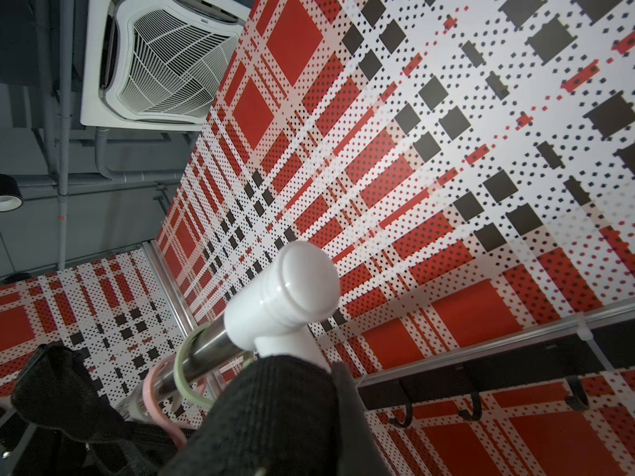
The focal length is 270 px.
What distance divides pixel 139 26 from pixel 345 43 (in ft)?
5.221

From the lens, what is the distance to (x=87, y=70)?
1374 millimetres

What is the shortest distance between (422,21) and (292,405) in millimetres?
302

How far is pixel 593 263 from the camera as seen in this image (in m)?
0.213

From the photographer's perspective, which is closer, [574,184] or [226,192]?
[574,184]

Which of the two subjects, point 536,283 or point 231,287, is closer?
point 536,283

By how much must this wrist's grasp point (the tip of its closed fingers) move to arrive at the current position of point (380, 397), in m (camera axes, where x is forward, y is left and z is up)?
(0.242, -0.077, -0.139)

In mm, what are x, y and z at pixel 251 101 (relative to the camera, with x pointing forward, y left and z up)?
(396, 97, 189)

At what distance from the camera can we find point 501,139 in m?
0.226

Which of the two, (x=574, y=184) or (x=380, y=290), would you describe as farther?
(x=380, y=290)

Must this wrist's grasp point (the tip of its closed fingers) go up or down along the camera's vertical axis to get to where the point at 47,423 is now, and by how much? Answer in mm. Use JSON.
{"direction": "down", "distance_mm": 77}

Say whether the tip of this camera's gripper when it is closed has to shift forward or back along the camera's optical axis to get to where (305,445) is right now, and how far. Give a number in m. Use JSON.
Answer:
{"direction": "back", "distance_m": 0.035}

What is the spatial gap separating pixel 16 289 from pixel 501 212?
85.7 centimetres

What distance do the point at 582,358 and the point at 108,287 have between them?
33.08 inches

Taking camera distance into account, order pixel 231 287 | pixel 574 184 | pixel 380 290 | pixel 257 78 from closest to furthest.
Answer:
pixel 574 184 < pixel 380 290 < pixel 257 78 < pixel 231 287

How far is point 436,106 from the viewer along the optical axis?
0.250 m

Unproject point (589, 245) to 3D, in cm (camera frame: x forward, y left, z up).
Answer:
(21.1, -22.0, -0.6)

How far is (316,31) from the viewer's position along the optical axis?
12.05 inches

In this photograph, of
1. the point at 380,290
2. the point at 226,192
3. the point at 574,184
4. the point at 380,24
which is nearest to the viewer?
the point at 574,184

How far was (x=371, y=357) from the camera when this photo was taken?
1.246 feet

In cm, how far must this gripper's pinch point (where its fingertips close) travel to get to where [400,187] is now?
23.6

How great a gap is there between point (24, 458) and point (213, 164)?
40.4 centimetres

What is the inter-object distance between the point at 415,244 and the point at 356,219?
0.076 m

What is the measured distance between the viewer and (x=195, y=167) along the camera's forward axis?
53.3cm

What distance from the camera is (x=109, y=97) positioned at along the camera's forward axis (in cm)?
153.3

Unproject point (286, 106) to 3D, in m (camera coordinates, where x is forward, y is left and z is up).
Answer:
(0.358, 0.041, 0.165)

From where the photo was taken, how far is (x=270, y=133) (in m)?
0.388
